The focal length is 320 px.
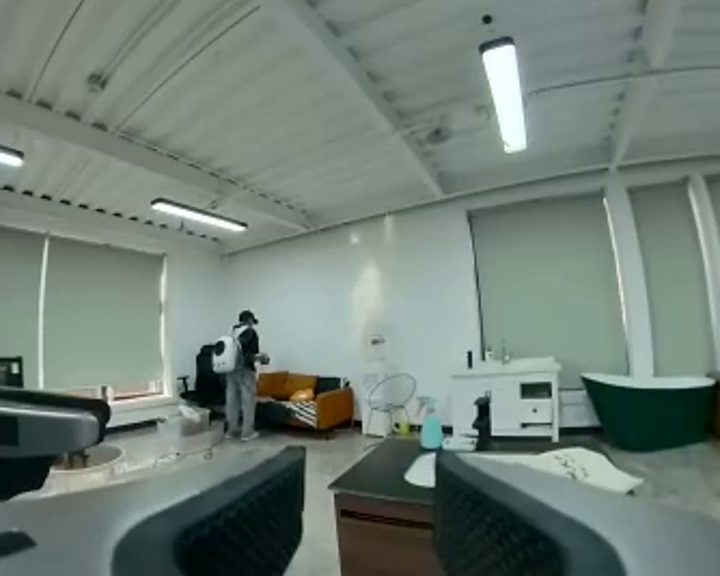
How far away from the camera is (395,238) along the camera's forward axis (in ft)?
13.130

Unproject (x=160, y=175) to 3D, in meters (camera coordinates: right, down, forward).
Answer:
(-1.792, -1.018, 2.603)

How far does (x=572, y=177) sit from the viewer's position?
308.4cm

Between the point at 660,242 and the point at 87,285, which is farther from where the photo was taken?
the point at 87,285

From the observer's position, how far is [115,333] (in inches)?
154.36

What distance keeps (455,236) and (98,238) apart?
4702 millimetres

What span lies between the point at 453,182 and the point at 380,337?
194.5cm

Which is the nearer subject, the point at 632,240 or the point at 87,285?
the point at 632,240

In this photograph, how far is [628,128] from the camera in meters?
2.108

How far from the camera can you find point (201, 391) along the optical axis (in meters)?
4.515

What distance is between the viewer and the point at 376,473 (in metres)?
0.911

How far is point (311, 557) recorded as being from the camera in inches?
54.17

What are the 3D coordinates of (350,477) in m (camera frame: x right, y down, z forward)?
(-0.030, 0.563, 0.881)

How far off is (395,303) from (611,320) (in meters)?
2.388

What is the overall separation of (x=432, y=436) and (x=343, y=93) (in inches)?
87.20

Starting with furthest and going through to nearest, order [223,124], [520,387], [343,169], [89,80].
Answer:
[343,169] > [520,387] > [223,124] > [89,80]

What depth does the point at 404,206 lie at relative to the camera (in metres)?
3.784

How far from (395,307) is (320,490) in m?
2.246

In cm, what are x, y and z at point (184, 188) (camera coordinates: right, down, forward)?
(-199.1, -113.5, 337.7)

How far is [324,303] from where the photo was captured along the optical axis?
4.355m

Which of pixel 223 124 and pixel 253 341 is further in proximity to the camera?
pixel 253 341

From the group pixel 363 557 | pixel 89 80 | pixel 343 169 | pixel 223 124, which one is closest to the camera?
pixel 363 557

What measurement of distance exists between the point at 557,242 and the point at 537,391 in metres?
1.624
